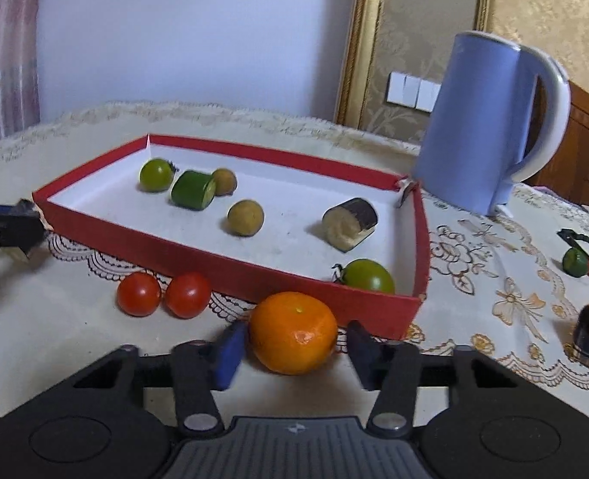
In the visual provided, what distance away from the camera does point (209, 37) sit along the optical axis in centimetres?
84.8

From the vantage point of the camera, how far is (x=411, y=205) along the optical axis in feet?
0.960

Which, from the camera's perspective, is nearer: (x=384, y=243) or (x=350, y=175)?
(x=384, y=243)

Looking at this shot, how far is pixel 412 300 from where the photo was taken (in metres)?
0.161

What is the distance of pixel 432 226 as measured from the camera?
313 millimetres

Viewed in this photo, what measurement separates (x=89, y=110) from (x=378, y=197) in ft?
2.387

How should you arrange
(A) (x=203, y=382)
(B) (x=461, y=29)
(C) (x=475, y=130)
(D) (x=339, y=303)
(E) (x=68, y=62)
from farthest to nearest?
1. (E) (x=68, y=62)
2. (B) (x=461, y=29)
3. (C) (x=475, y=130)
4. (D) (x=339, y=303)
5. (A) (x=203, y=382)

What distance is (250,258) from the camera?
23.1cm

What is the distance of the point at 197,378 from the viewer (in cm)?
7.2

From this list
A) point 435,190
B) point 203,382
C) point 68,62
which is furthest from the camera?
point 68,62

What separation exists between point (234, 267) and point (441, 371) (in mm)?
122

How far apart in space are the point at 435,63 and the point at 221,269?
0.891 m

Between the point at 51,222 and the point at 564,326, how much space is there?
0.450 metres

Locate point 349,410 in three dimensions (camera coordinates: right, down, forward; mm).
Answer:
(27, 83, 139)

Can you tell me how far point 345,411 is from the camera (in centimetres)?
13.8

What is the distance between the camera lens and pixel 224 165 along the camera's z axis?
0.353 metres

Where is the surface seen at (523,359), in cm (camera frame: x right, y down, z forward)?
(15.8, 8.1, 16.9)

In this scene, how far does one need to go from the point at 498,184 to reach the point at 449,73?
15.8 cm

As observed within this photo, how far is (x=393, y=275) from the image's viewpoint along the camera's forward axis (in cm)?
23.1

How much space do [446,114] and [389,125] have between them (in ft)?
1.794

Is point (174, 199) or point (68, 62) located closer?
point (174, 199)

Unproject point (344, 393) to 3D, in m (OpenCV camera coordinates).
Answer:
(0.025, 0.077, 0.147)
